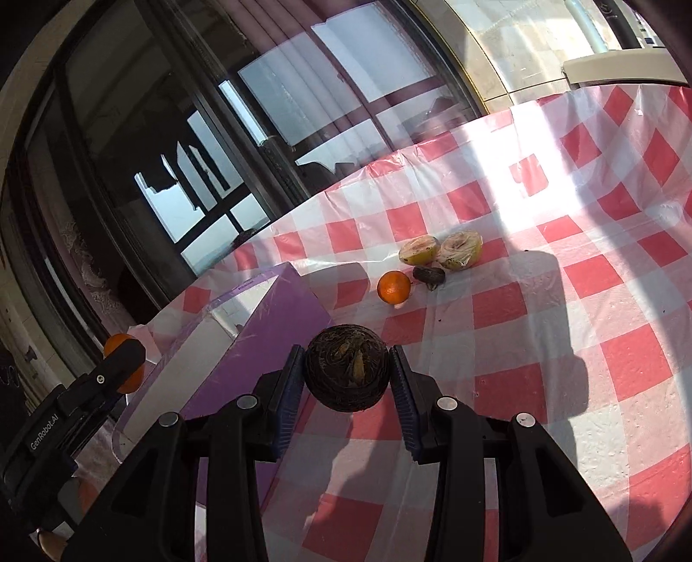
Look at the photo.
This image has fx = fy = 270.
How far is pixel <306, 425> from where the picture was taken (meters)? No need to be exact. roughly 0.25 metres
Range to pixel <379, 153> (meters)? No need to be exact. roughly 0.65 metres
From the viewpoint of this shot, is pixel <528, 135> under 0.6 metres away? yes
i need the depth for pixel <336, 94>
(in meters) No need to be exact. roughly 0.57 metres
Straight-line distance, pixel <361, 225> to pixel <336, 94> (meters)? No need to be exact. roughly 0.43 metres
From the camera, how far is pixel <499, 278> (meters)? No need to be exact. roughly 0.27 metres
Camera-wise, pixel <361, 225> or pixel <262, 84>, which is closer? pixel <361, 225>
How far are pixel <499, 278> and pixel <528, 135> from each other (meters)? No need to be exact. roughly 0.23 metres
